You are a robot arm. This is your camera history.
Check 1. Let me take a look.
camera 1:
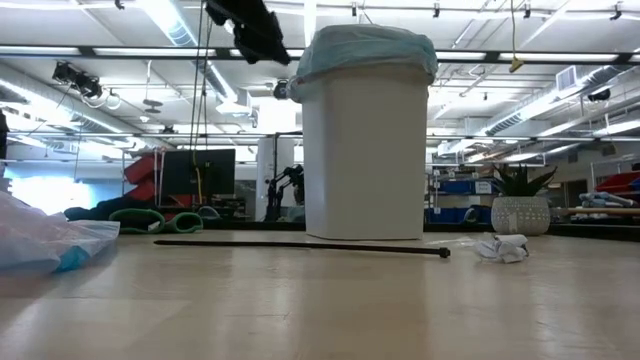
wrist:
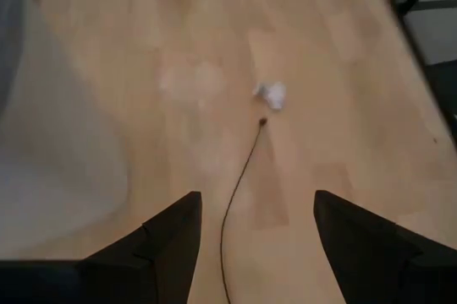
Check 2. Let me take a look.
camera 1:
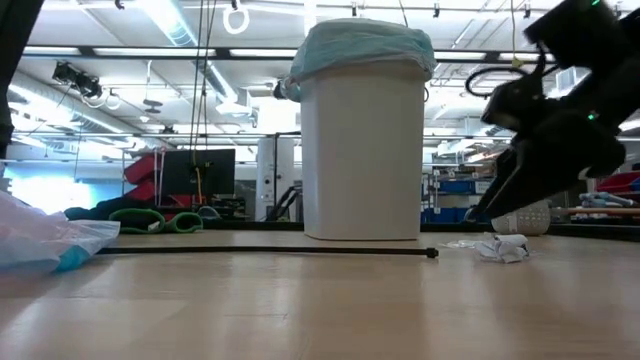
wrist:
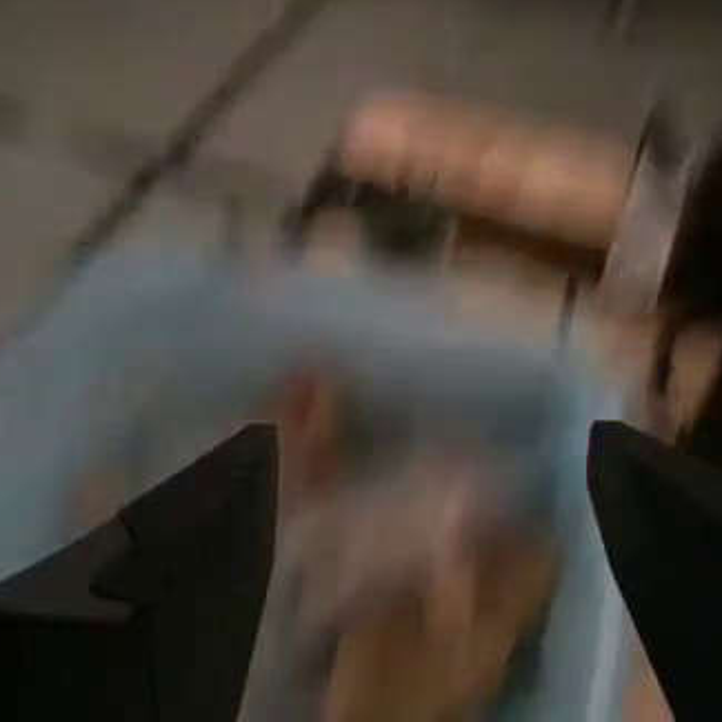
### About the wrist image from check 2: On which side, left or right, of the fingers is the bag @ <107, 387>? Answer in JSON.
{"result": "left"}

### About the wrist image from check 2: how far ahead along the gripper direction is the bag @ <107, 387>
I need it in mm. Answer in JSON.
{"result_mm": 190}

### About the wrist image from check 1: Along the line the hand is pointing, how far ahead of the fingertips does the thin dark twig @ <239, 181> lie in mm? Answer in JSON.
{"result_mm": 194}

